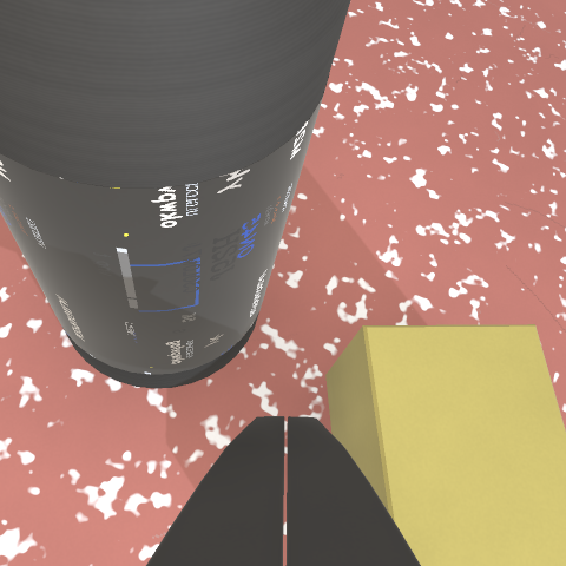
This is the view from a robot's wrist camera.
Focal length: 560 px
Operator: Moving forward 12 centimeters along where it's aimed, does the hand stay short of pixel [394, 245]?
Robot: Nope
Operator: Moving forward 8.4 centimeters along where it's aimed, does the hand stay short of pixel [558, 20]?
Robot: Yep
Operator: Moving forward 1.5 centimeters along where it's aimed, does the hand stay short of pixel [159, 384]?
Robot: Yep
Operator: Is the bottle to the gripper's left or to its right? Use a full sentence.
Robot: For alignment with the bottle, the direction of travel is left.
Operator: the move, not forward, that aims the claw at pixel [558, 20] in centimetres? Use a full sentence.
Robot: Lining the jaws up with pixel [558, 20] requires a translation of 13.9 centimeters to the right and 12.6 centimeters up.
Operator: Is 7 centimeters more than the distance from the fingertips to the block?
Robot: Yep
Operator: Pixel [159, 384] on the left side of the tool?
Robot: Yep
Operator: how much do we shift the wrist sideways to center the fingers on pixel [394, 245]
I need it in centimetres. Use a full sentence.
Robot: The sideways correction needed to align the end effector with pixel [394, 245] is 4.0 centimeters to the right.
